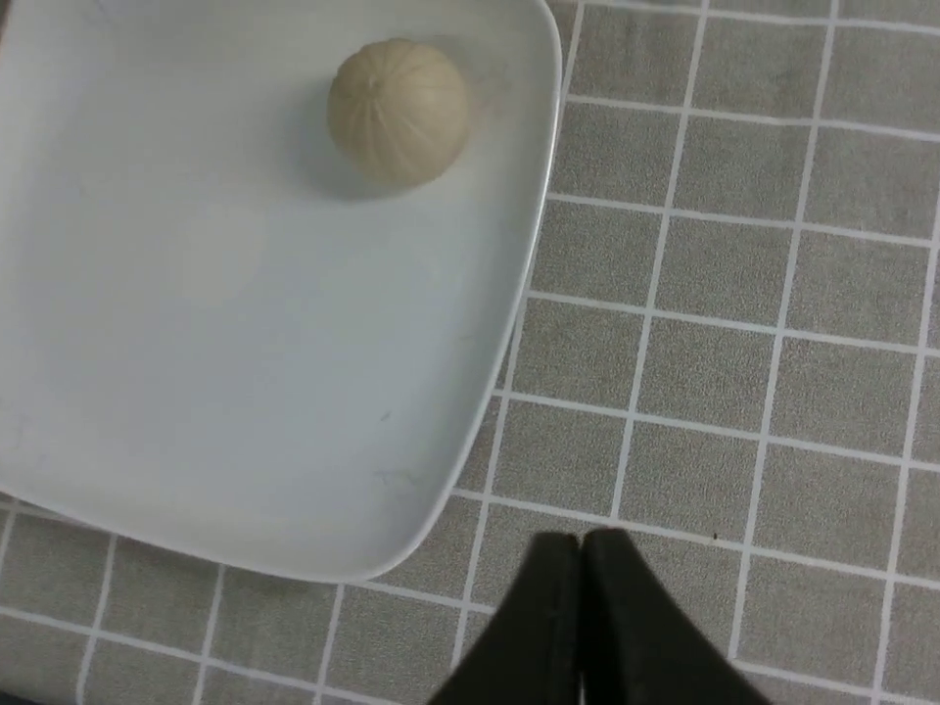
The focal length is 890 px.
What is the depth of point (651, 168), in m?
0.348
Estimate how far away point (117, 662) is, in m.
0.355
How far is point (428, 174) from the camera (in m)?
0.339
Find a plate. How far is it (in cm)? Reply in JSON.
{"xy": [209, 329], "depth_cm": 36.1}
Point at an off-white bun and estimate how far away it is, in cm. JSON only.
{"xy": [399, 116], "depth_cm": 32.0}
